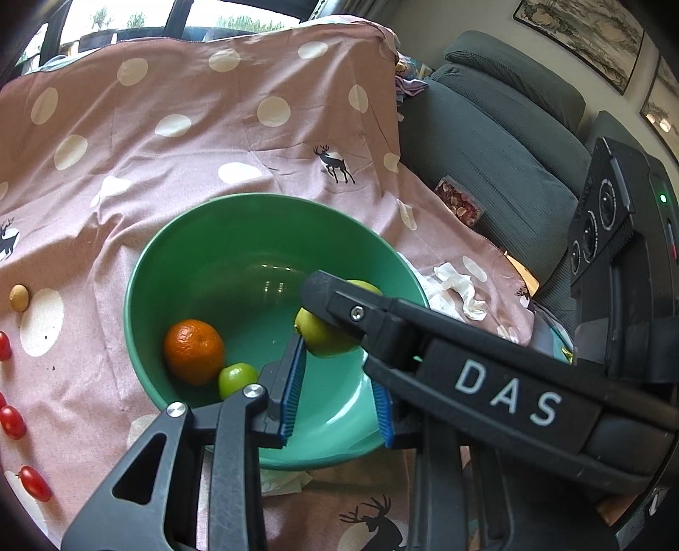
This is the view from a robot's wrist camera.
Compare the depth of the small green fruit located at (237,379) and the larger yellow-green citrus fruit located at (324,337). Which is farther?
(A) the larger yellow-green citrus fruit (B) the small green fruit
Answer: B
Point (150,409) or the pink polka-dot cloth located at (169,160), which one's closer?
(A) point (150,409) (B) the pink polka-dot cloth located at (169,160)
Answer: A
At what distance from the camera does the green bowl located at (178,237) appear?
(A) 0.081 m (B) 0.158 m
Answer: B
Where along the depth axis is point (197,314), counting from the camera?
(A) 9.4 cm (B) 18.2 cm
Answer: B
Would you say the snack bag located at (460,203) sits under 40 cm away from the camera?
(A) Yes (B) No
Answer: B
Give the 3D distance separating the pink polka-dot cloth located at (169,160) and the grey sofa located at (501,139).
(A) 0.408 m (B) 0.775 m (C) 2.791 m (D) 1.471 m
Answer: B
